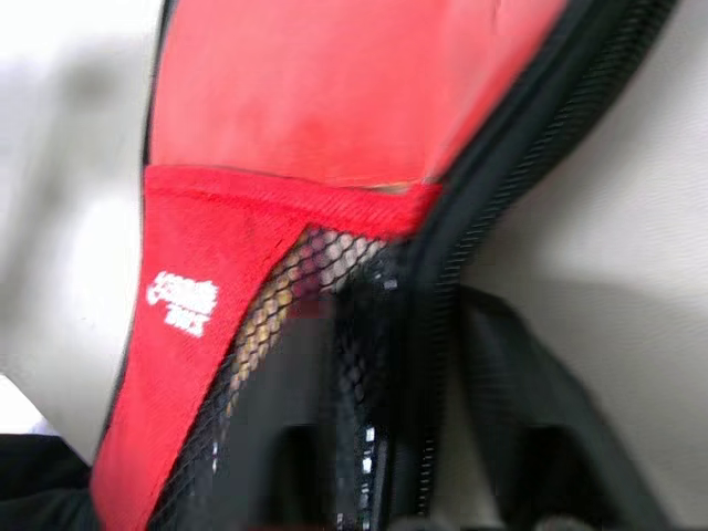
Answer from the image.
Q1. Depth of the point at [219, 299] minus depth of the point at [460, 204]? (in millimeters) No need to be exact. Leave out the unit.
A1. 38

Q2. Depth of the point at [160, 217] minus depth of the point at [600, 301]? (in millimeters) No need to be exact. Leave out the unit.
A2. 50

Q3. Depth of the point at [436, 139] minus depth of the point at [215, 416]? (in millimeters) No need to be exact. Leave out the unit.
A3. -36

